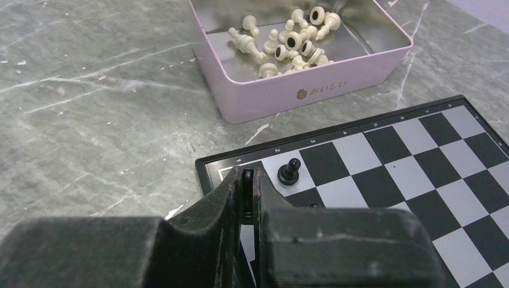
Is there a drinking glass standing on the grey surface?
No, there is no drinking glass on the grey surface.
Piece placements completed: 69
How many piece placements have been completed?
A total of 69 piece placements have been completed.
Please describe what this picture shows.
A dark gripper is positioned over the corner of a black-and-white chequered board holding a dark piece, with a pink box of cream-coloured pieces beside it on a grey veined surface.
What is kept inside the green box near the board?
The box is pink rather than green, and it holds cream-coloured game pieces.
